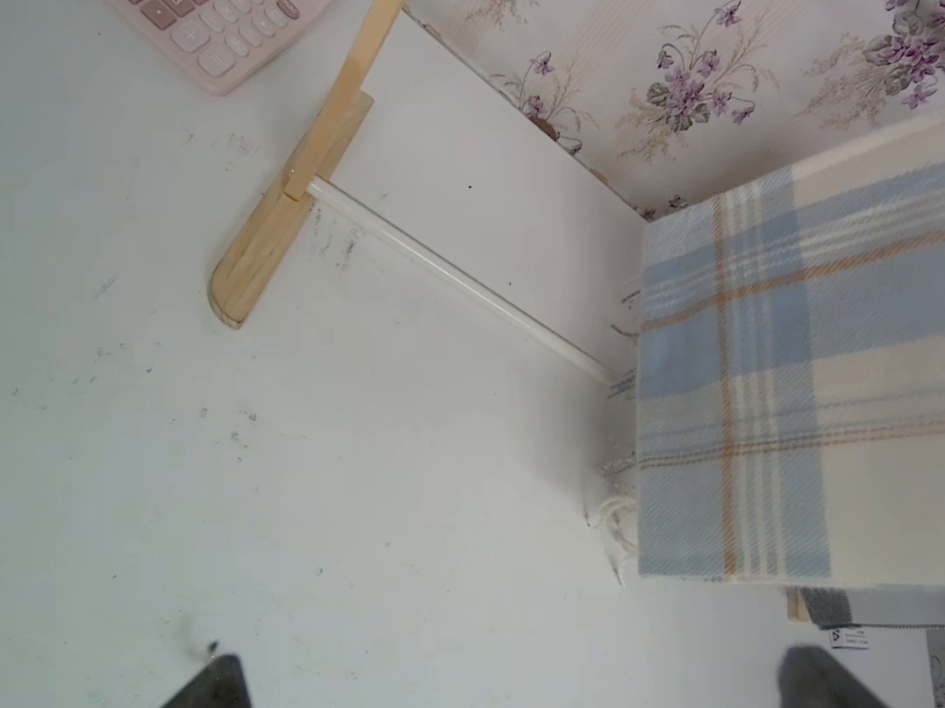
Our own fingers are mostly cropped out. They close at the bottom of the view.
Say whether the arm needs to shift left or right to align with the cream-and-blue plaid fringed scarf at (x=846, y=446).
Right
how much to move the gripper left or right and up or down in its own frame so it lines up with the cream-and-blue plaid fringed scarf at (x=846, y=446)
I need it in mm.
173 millimetres to the right / 101 millimetres down
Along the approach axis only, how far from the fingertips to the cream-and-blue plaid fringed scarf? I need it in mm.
Approx. 196 millimetres
